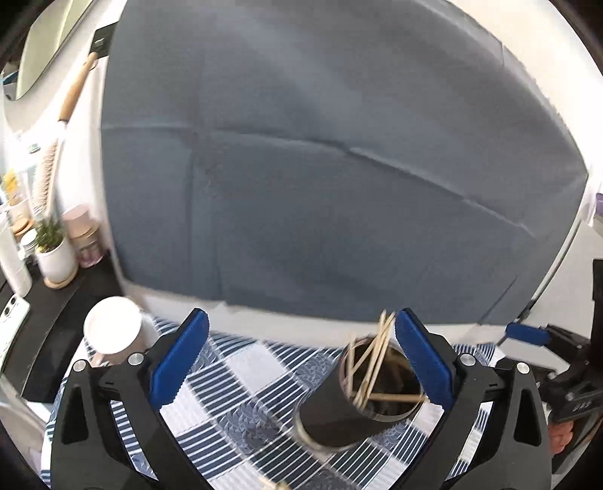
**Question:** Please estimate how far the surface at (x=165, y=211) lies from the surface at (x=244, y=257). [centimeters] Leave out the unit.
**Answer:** 14.5

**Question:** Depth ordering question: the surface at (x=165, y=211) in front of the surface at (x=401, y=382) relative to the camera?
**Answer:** No

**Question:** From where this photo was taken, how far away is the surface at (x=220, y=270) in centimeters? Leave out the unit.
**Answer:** 36.9

